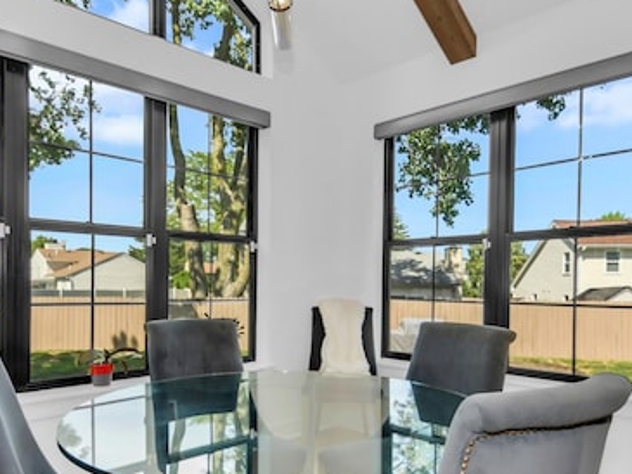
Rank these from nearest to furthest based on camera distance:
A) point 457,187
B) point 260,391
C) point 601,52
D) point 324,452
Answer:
point 324,452 → point 260,391 → point 601,52 → point 457,187

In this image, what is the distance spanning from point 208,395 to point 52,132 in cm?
172

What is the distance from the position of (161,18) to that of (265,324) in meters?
2.08

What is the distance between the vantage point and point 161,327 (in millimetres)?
2542

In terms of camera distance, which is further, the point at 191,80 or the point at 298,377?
the point at 191,80

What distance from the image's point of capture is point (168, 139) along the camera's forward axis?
133 inches

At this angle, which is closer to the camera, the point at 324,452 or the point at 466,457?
the point at 466,457

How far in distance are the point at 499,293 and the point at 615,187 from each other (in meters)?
0.90

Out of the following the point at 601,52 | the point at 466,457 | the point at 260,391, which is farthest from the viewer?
the point at 601,52

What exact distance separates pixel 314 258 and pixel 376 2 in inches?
71.3

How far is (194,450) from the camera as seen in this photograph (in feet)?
4.78

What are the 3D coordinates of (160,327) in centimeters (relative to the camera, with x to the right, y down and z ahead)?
(-75, 44, 254)

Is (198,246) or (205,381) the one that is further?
(198,246)

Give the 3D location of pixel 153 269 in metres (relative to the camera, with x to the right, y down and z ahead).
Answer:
(-0.99, 0.20, 3.22)

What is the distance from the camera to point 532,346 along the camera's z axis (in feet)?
11.0

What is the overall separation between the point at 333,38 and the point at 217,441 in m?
3.36

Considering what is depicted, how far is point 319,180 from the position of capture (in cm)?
416

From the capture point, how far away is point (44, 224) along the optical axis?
9.07 feet

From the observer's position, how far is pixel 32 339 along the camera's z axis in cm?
269

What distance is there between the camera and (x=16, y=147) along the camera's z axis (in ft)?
8.81

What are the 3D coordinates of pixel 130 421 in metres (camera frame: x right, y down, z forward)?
(-0.62, 0.61, 1.72)

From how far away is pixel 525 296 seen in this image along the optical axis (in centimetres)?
343

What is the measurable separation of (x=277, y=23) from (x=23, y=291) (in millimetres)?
1890
